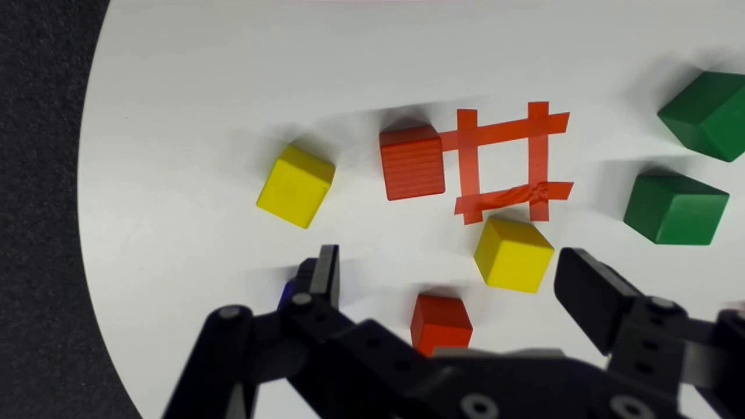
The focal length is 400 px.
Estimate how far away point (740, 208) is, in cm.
39.3
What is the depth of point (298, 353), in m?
0.109
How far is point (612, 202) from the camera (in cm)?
39.1
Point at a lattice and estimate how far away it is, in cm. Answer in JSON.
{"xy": [469, 160], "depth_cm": 37.6}
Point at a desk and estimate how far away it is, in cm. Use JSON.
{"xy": [169, 186], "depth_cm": 38.8}
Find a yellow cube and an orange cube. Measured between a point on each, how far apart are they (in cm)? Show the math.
Yellow cube: at (296, 189), depth ≈ 33.5 cm
Orange cube: at (415, 169), depth ≈ 32.6 cm
Gap across the image ≈ 10.0 cm
Depth gap = 33.5 - 32.6 = 0.9 cm
Straight-line distance = √(gap across the image² + depth gap²) = √(10.0² + 0.9²) = 10.0 cm
